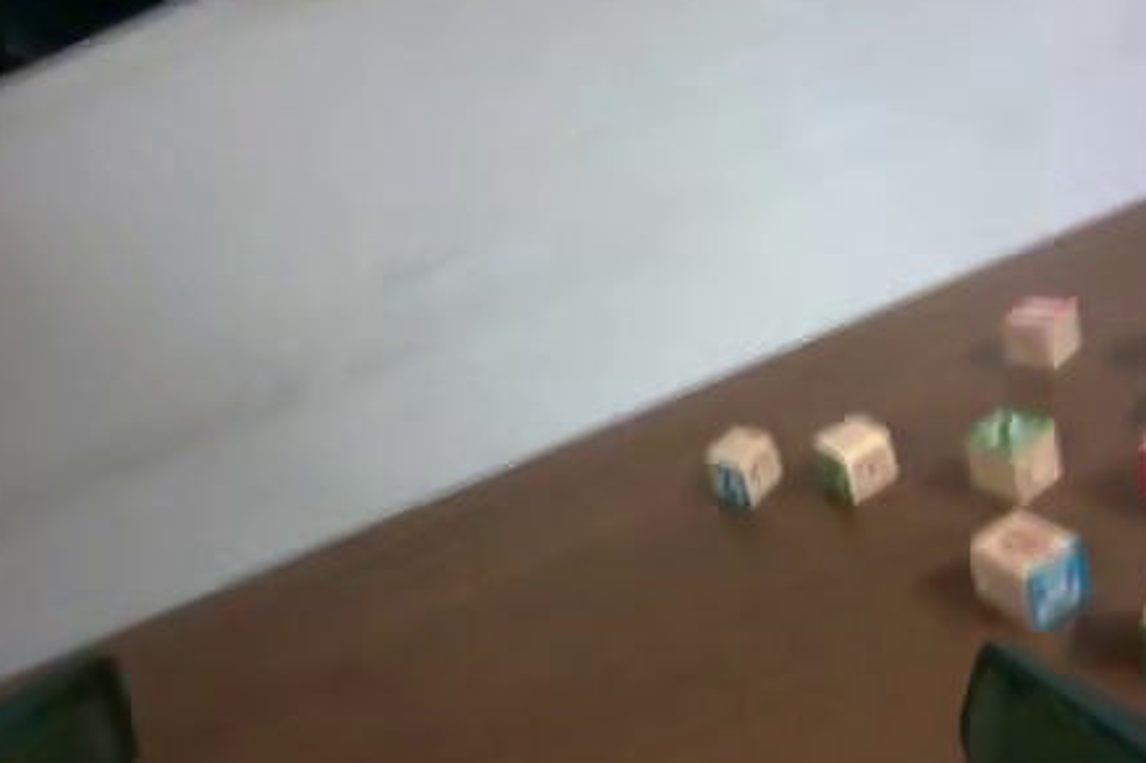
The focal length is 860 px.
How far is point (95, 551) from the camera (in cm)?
63.9
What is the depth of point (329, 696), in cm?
49.2
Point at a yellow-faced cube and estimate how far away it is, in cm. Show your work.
Pixel: (856, 465)
Opposite edges: (839, 425), (873, 493)
Apparent span = √((873 − 839)² + (493 − 425)²) = 76 px
Real span ≈ 4.1 cm
Distance = focal length × real span ÷ apparent span = 860 × 4.1 ÷ 76 = 46.4 cm
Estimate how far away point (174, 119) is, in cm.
53.7
